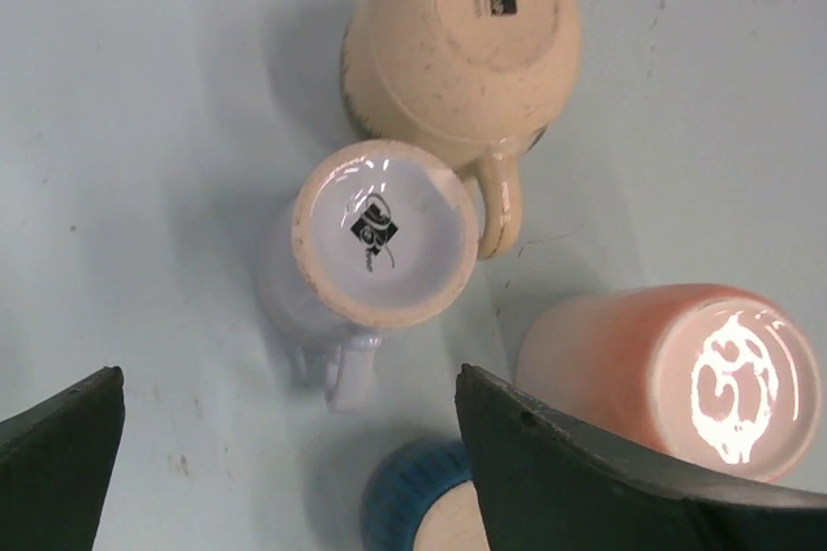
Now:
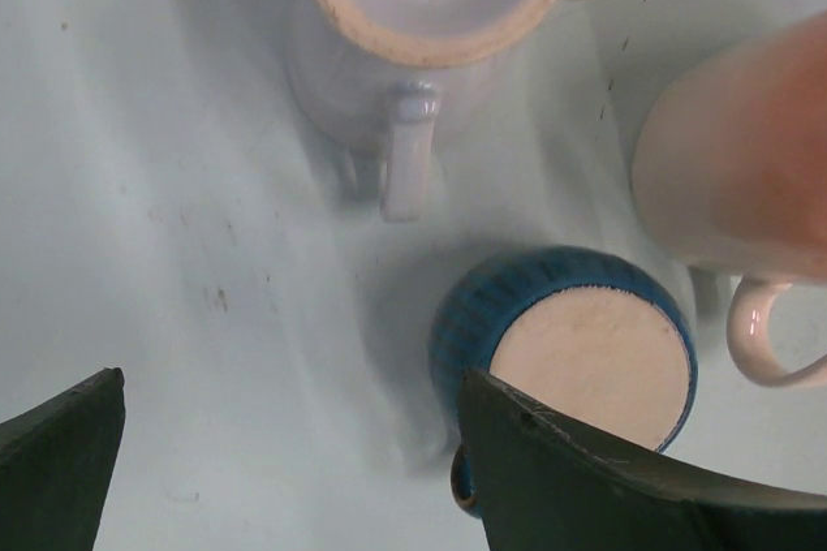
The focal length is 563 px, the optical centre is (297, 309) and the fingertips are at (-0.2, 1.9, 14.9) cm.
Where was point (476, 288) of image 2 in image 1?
[401, 471]
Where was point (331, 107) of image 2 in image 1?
[294, 321]
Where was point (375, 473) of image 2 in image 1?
out of view
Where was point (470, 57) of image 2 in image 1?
[406, 323]
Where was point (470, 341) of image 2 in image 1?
[397, 518]
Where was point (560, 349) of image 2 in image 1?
[467, 528]
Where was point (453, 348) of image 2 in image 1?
[383, 522]
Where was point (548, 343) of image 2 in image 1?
[458, 523]
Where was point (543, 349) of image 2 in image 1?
[454, 528]
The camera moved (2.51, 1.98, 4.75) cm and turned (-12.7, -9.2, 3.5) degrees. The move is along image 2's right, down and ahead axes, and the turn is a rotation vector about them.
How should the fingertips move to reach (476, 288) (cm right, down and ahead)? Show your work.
In image 1: (401, 471)
Lens distortion: small
Corrected for the turn = (401, 471) rotated by (12.7, 9.2, -3.5) degrees = (499, 337)
Parallax in y = 337 - 288 = 49 px
Pixels from centre = 337 - 309 = 28 px
Depth = (focal length * move down - pixels from centre * move ahead) / parallax = (563 * 1.98 - 28 * 4.75) / 49 = (1114.74 - 133) / 49 = 981.74 / 49 = 20.0 cm
Right of the camera = (x - centre x) * depth / focal length = (476 - 297) * 20.0 / 563 = 6.4 cm
Down from the camera = (y - centre y) * depth / focal length = (288 - 309) * 20.0 / 563 = -0.7 cm
Offset = (right, down, depth) - fingertips = (6.4, -0.7, 20.0) - (-0.2, 1.9, 14.9) = (6.6, -2.6, 5.1) cm
Would closing now pinch that exact spot? no
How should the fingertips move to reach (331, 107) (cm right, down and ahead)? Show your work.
In image 1: (294, 321)
Lens distortion: small
Corrected for the turn = (294, 321) rotated by (12.7, 9.2, -3.5) degrees = (383, 191)
Parallax in y = 191 - 107 = 84 px
Pixels from centre = 191 - 309 = -118 px
Depth = (focal length * move down - pixels from centre * move ahead) / parallax = (563 * 1.98 - (-118) * 4.75) / 84 = (1114.74 - (-560.5)) / 84 = 1675.24 / 84 = 19.9 cm
Right of the camera = (x - centre x) * depth / focal length = (331 - 297) * 19.9 / 563 = 1.2 cm
Down from the camera = (y - centre y) * depth / focal length = (107 - 309) * 19.9 / 563 = -7.1 cm
Offset = (right, down, depth) - fingertips = (1.2, -7.1, 19.9) - (-0.2, 1.9, 14.9) = (1.4, -9.0, 5.0) cm
Would closing now pinch that exact spot? no
